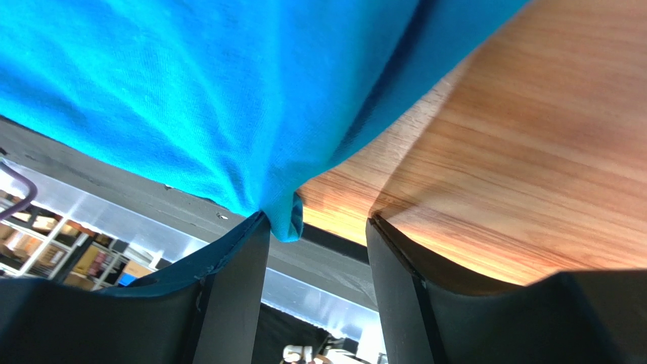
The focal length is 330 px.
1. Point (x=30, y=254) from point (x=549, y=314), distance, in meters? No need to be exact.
4.84
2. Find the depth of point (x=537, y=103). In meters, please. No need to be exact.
0.07
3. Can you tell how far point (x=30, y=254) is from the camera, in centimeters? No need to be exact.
357
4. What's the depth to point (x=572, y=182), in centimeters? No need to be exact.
8
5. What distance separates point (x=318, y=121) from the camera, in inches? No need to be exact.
4
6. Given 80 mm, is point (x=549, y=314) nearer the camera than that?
yes
